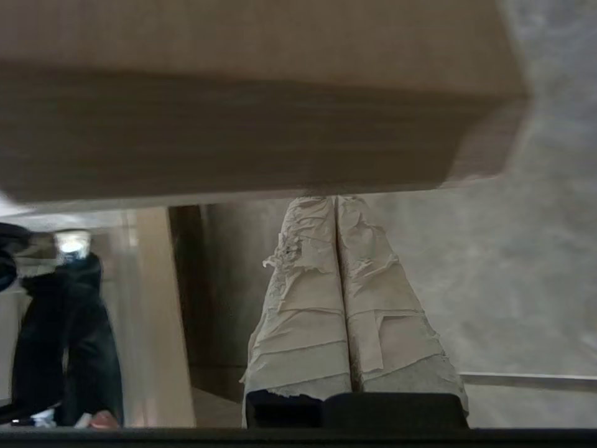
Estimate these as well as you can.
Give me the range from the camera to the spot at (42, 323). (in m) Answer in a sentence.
The distance between the lens and the spot at (42, 323) is 1.043 m.
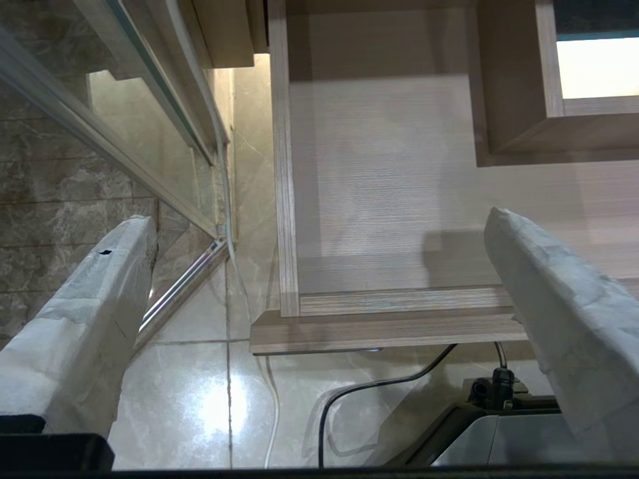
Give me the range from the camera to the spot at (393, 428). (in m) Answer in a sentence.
The distance between the lens and the spot at (393, 428) is 0.770 m.
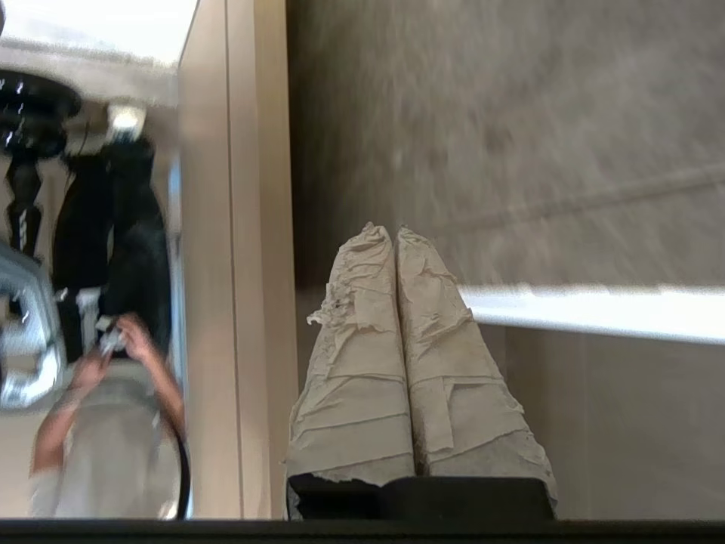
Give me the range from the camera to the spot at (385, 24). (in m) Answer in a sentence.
The distance between the lens and the spot at (385, 24) is 0.488 m.
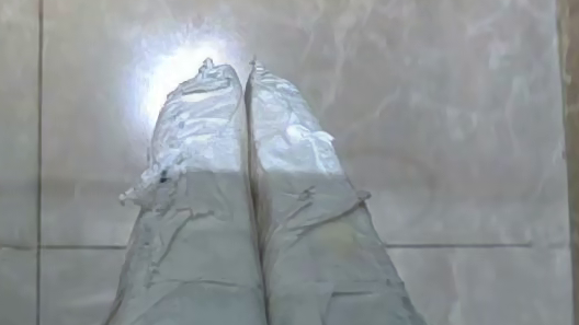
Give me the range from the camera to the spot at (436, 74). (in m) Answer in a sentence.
The distance between the lens and the spot at (436, 74) is 0.791 m.
